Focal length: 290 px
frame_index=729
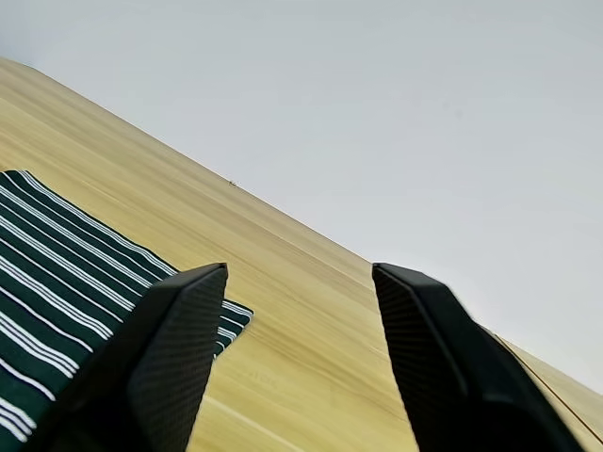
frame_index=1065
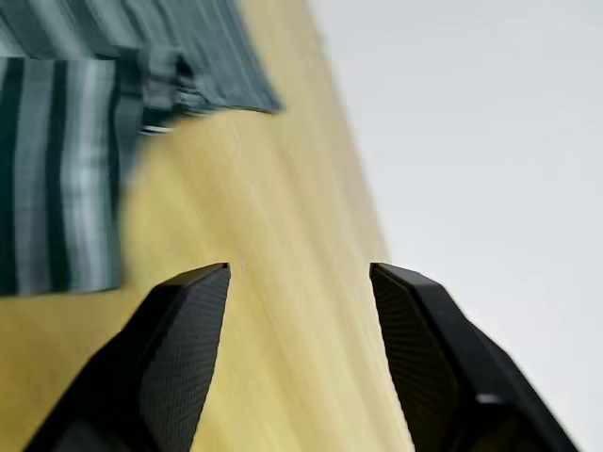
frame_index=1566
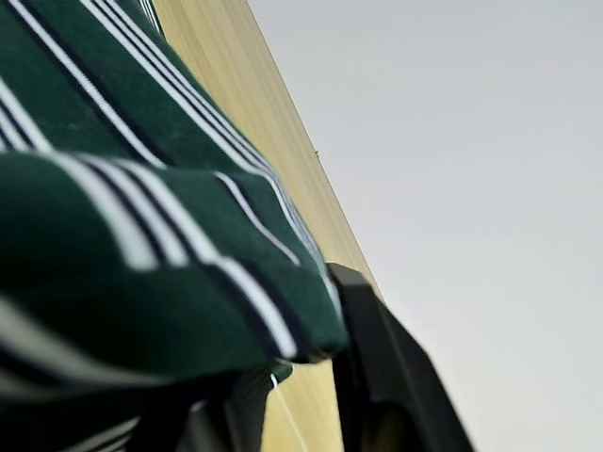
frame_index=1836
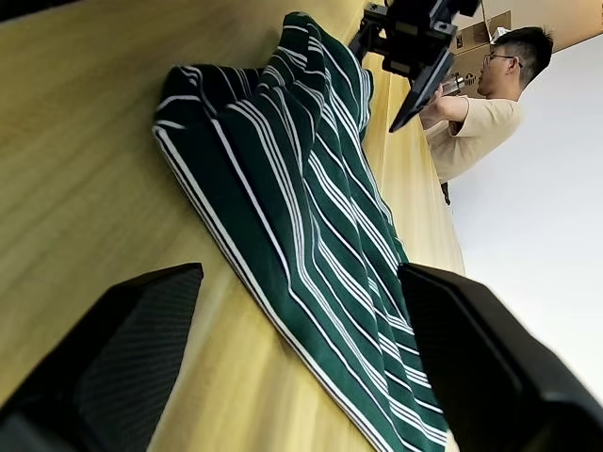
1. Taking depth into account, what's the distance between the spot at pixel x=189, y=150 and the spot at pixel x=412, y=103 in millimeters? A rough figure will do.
222 millimeters
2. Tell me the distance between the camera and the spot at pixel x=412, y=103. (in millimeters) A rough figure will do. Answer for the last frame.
262 millimeters
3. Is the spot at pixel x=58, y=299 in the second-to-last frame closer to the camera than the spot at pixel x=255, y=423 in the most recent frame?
yes
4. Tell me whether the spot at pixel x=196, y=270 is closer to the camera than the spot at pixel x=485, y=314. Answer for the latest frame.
no
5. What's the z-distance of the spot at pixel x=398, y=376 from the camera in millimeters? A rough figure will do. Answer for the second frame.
77 millimeters
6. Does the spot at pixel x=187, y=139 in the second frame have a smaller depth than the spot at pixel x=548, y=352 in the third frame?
yes
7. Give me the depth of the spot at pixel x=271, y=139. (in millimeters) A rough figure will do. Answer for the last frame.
138 millimeters
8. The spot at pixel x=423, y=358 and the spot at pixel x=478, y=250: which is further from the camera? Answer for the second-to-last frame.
the spot at pixel x=478, y=250
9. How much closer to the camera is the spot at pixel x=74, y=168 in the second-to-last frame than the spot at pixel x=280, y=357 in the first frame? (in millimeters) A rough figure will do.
206 millimeters
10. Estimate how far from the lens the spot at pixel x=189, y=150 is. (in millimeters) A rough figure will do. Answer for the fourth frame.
123 millimeters
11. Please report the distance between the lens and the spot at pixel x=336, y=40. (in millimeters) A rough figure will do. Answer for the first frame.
611 millimeters
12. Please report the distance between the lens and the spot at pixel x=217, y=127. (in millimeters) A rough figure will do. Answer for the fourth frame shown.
123 millimeters
